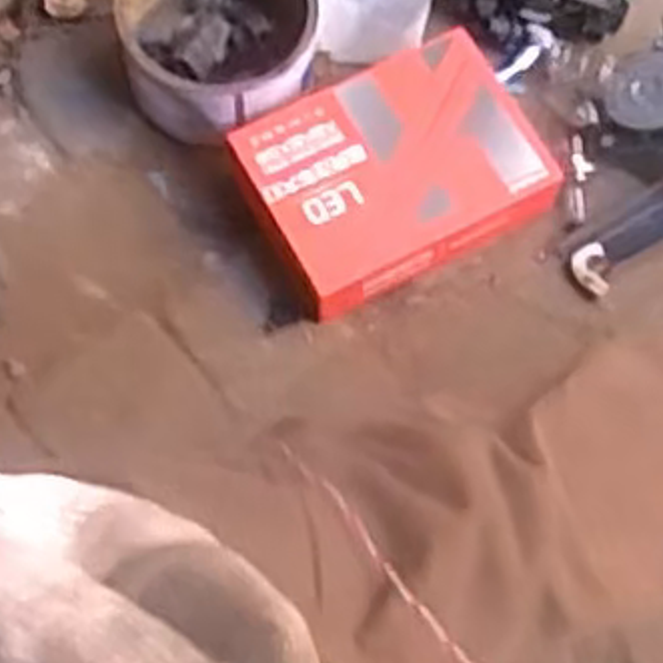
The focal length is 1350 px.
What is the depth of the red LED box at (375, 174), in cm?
102.7
